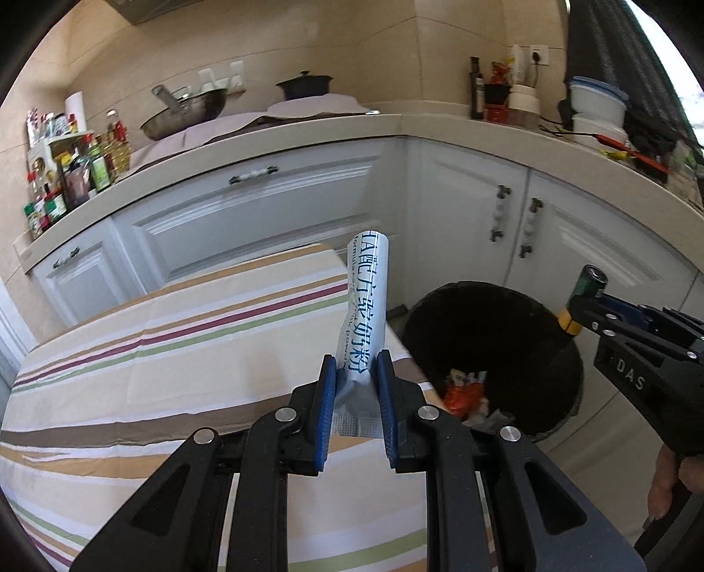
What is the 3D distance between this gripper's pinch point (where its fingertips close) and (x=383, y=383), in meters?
0.036

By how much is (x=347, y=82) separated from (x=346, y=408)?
129.9 centimetres

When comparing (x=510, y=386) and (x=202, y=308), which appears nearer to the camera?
(x=202, y=308)

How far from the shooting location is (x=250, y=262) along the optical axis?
15.24 inches

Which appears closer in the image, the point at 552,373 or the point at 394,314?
the point at 552,373

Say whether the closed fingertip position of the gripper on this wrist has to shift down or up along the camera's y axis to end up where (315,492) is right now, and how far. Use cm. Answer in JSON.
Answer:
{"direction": "down", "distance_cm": 9.7}

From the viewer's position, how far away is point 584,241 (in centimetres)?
30.9

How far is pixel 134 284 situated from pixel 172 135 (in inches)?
17.23

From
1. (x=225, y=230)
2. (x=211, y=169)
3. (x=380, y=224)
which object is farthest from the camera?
(x=380, y=224)

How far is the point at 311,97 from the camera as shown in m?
0.657

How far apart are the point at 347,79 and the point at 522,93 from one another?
0.760 metres

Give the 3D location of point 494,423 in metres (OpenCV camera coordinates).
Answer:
(0.211, 0.194, 0.339)

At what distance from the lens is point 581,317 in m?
0.134

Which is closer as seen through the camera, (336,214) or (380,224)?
(336,214)

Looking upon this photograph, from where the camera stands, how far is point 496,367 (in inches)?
17.26

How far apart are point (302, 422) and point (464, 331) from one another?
1.387 ft

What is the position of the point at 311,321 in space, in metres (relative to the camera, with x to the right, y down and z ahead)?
(-0.046, 0.027, 0.278)

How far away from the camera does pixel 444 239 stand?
0.670 m

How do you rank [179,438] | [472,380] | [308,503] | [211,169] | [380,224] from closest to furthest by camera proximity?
[308,503]
[179,438]
[472,380]
[211,169]
[380,224]

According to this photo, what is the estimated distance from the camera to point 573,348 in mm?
286

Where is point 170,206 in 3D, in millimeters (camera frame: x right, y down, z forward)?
(-442, -213, 509)

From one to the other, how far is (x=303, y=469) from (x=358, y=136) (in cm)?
69.3

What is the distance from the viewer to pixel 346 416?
0.363ft

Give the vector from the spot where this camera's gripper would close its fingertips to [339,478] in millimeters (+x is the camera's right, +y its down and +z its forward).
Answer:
(-10, 89, 22)

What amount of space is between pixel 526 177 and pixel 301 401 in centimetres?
49.4

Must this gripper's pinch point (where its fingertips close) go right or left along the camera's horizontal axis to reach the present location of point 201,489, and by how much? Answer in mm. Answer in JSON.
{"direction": "left", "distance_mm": 36}

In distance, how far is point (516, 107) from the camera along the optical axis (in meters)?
0.580
